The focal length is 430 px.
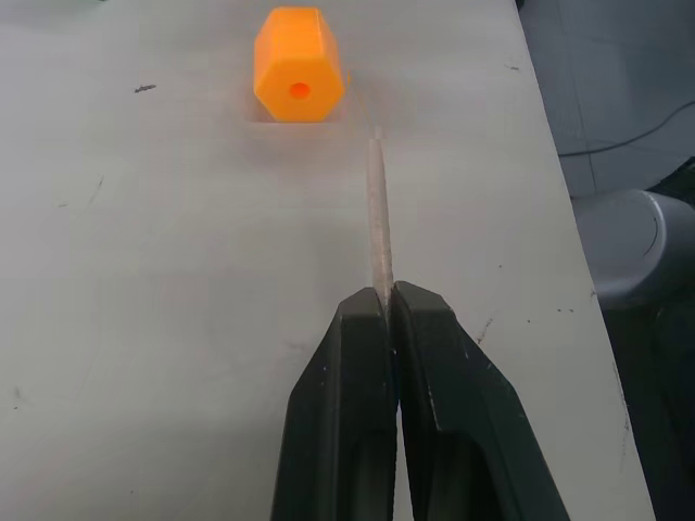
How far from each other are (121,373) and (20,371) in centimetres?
2.8

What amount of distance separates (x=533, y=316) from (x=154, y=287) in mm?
120

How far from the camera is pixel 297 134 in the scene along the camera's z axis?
6.41 inches

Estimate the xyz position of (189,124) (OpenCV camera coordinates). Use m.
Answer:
(-0.060, -0.052, 0.162)

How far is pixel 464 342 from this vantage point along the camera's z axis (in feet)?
0.234

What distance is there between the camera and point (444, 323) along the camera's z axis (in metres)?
0.074

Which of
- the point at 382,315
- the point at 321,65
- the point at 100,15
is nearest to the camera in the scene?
the point at 382,315

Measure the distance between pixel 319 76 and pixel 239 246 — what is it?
0.212 feet

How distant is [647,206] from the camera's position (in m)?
0.310

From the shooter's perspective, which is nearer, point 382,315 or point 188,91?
point 382,315

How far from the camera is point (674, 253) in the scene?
292mm

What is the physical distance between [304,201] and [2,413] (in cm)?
10.5

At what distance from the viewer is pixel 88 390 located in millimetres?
114

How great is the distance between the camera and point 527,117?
180 mm

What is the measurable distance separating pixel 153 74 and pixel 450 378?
173 mm

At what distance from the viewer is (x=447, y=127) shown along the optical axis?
0.172m

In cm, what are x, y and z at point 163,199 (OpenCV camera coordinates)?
(-6.3, -2.1, 14.5)

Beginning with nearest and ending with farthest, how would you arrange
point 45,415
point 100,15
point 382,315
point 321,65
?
point 382,315
point 45,415
point 321,65
point 100,15

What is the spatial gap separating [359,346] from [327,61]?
108mm

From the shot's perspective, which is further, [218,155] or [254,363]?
[218,155]

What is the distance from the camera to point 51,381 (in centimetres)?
11.5

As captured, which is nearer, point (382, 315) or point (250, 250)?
point (382, 315)

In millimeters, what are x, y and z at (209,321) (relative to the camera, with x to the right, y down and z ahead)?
(-41, 18, 125)
